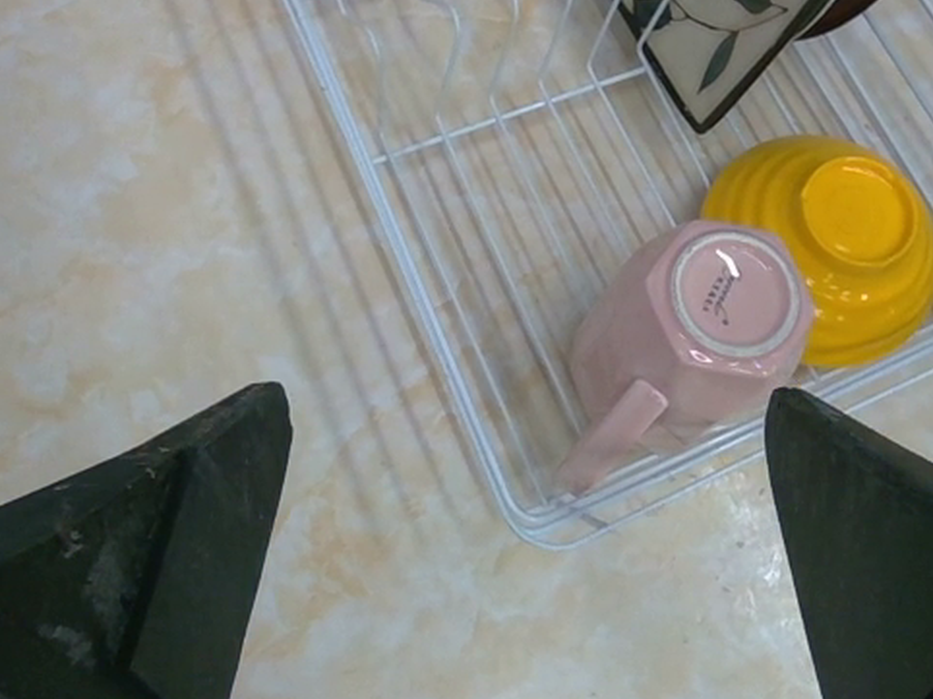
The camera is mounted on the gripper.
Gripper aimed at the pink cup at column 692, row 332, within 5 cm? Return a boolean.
False
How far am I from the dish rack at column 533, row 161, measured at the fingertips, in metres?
About 0.329 m.
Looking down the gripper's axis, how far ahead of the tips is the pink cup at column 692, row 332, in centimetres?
About 10.0 cm.
